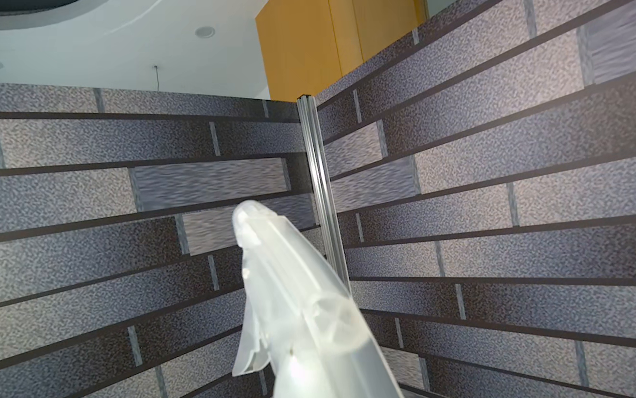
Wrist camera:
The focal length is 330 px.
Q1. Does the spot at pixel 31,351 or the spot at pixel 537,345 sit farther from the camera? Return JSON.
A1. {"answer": "spot at pixel 537,345"}

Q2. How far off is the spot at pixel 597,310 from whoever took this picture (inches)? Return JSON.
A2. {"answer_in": 19.4}

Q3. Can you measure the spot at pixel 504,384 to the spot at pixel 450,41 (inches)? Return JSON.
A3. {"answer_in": 23.9}

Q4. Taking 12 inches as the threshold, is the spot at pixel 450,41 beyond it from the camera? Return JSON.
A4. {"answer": true}

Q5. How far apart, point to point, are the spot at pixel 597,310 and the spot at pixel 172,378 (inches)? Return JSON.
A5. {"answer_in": 29.0}

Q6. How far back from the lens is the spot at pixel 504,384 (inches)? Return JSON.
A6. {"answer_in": 23.5}

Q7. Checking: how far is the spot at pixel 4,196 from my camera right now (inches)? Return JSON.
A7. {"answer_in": 19.5}

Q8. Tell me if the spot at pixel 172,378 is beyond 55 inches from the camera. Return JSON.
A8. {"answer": false}

